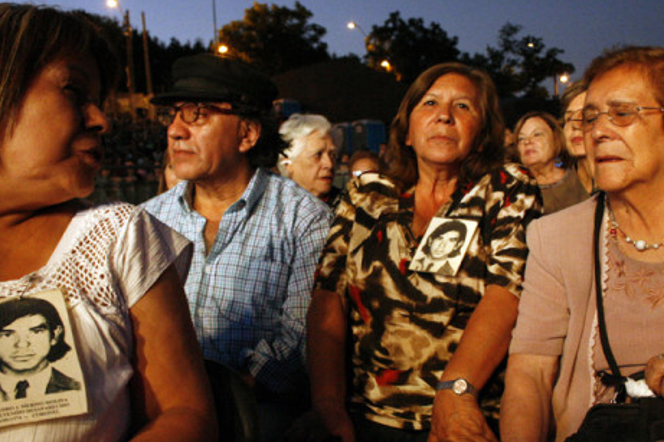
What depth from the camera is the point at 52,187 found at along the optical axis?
1.43 metres

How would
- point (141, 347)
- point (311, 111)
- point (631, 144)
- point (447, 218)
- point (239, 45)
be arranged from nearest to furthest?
1. point (141, 347)
2. point (631, 144)
3. point (447, 218)
4. point (311, 111)
5. point (239, 45)

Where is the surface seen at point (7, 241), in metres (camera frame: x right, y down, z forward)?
(-0.79, 0.05, 1.47)

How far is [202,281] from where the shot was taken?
9.28ft

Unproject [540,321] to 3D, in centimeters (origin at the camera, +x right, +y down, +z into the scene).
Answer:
(71, 34, 199)

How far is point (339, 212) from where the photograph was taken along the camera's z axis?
268 cm

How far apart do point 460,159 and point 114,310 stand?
5.51ft

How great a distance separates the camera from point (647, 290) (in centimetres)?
180

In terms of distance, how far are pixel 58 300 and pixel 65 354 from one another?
0.13 metres

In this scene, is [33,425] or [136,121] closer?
[33,425]

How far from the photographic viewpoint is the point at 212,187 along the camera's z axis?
10.4ft

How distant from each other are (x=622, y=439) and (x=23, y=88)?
5.36 feet

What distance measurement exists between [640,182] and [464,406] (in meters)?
0.93

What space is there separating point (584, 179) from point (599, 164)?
2576mm

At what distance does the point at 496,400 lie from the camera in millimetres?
2204

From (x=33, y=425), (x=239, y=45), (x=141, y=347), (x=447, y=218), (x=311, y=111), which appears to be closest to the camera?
(x=33, y=425)

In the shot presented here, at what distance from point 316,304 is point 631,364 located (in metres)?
1.23

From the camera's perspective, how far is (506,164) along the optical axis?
2552 mm

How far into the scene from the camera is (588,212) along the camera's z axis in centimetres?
203

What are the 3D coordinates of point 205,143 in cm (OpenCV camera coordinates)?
(-66, -41, 313)

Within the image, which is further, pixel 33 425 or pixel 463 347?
pixel 463 347

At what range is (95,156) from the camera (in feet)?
4.99
